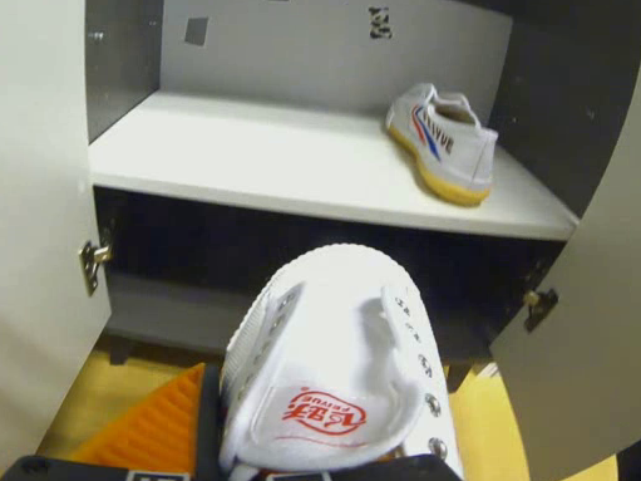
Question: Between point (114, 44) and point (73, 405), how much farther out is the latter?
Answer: 9.8 centimetres, approximately.

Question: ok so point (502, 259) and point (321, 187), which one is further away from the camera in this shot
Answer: I'd go with point (502, 259).

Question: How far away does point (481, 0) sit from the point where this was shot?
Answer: Somewhere near 43.3 centimetres.

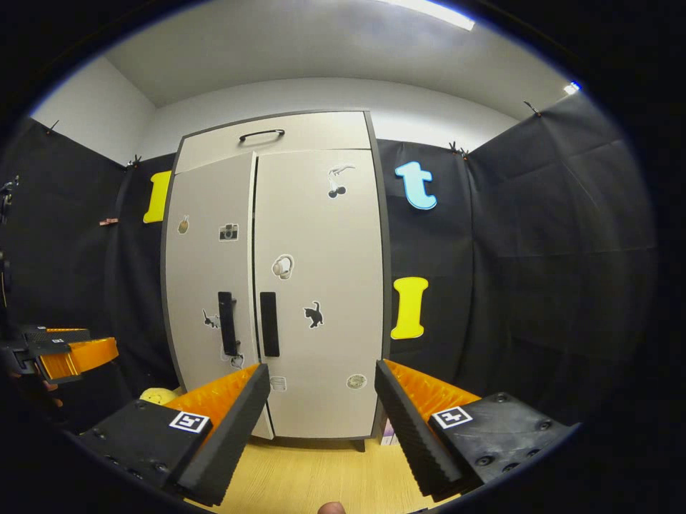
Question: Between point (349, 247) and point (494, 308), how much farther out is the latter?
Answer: 44.7 centimetres, approximately.

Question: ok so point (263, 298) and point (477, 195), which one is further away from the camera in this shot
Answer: I'd go with point (477, 195).

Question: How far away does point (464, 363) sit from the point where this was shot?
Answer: Somewhere near 99.0 centimetres.

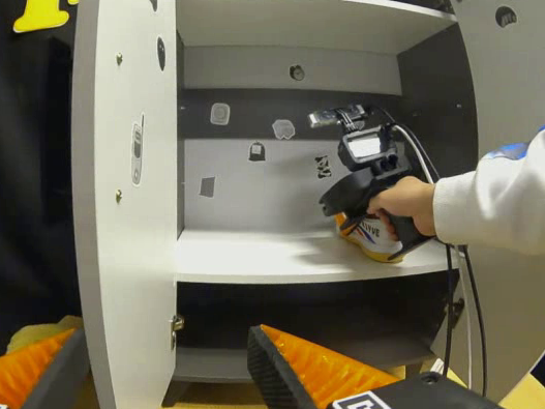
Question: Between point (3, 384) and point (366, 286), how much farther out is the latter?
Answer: 66.6 centimetres, approximately.

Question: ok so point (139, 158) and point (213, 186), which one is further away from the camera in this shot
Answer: I'd go with point (213, 186).

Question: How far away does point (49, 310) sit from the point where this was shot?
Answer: Somewhere near 75.7 centimetres.

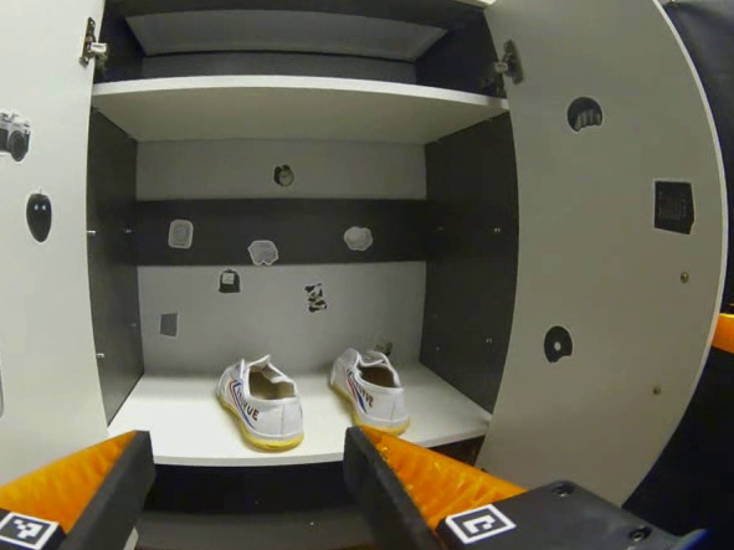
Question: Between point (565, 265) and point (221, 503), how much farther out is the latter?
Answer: 11.3 centimetres, approximately.

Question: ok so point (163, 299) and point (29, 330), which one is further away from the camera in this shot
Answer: I'd go with point (163, 299).

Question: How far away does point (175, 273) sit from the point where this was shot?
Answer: Somewhere near 58.2 centimetres.

